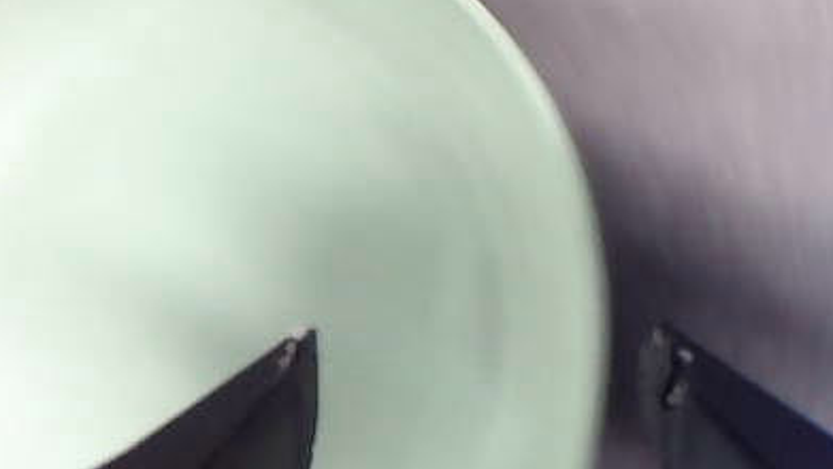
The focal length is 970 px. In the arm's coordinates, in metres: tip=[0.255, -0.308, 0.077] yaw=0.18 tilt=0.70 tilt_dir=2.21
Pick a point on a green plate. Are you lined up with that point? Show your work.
Green plate: pixel (201, 120)
Going straight down, the gripper lands at: (599, 376)
Error right in the picture ≈ -0.094 m
Error up in the picture ≈ 0.063 m
Picture right, in the arm's axes = (cos(yaw), sin(yaw)) = (cos(0.18), sin(0.18)) = (0.984, 0.179)
Picture up, in the arm's axes = (-sin(yaw), cos(yaw)) = (-0.179, 0.984)
Move = error right × picture right + error up × picture up = -0.094 × (0.984, 0.179) + 0.063 × (-0.179, 0.984) = (-0.104, 0.045) m
New position = tip + move = (0.255, -0.308) + (-0.104, 0.045) = (0.151, -0.263) m
Length of the move = √((-0.104)² + 0.045²) = 0.113 m
Lined up (within 0.02 m)? 0.113 ≥ 0.02, so no
